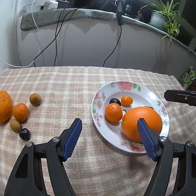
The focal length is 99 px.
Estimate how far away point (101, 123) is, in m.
0.169
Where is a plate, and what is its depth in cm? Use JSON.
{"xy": [145, 89], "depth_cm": 25.7}
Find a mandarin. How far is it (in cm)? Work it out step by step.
Location: (113, 112)
Edges: (113, 103), (113, 123)
Apparent size = 123 - 103 = 20 px
Physical size ≈ 3.8 cm
Distance = focal length × physical size / apparent size = 99 × 3.8 / 20 = 18.8 cm
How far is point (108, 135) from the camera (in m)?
0.152
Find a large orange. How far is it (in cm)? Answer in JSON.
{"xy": [132, 122], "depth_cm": 15.0}
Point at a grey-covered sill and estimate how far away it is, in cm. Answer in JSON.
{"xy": [79, 14], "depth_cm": 28.5}
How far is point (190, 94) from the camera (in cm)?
11.4
